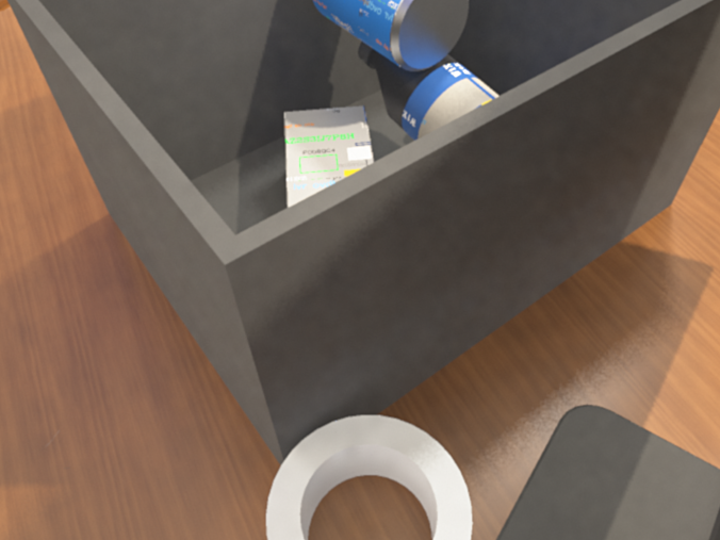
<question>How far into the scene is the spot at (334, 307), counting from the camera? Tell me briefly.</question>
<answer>The depth of the spot at (334, 307) is 31.4 cm.</answer>
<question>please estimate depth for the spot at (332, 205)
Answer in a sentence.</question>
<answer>The distance from the camera to the spot at (332, 205) comes out to 26.2 cm.</answer>
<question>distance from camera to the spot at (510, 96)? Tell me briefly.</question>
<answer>The depth at the spot at (510, 96) is 30.4 cm.</answer>
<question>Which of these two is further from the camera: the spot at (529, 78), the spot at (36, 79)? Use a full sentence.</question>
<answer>Out of the spot at (529, 78) and the spot at (36, 79), the one further from the camera is the spot at (36, 79).</answer>
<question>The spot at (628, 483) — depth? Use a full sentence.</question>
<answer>Looking through the camera, the spot at (628, 483) is about 39.8 cm away.</answer>
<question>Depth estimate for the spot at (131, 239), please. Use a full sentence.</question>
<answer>The camera is separated from the spot at (131, 239) by 51.1 cm.</answer>
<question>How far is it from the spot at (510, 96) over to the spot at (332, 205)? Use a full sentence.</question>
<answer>The estimated distance from the spot at (332, 205) to the spot at (510, 96) is 11.0 cm.</answer>
